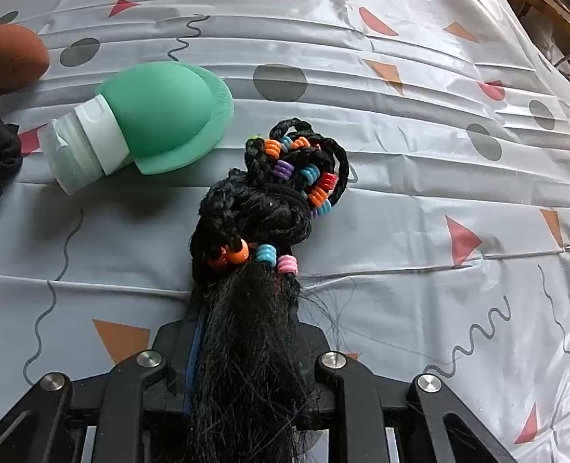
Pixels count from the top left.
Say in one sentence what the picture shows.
A black braided hairpiece with colourful beads lies between dark gripper jaws on a creased, patterned sheet, with a green and white object nearby.
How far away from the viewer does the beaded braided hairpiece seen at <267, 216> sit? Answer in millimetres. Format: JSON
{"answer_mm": 106}
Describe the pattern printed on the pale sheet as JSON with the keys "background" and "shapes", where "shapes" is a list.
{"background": "light grey", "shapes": ["triangles", "dots", "squiggly lines"]}
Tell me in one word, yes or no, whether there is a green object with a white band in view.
Yes
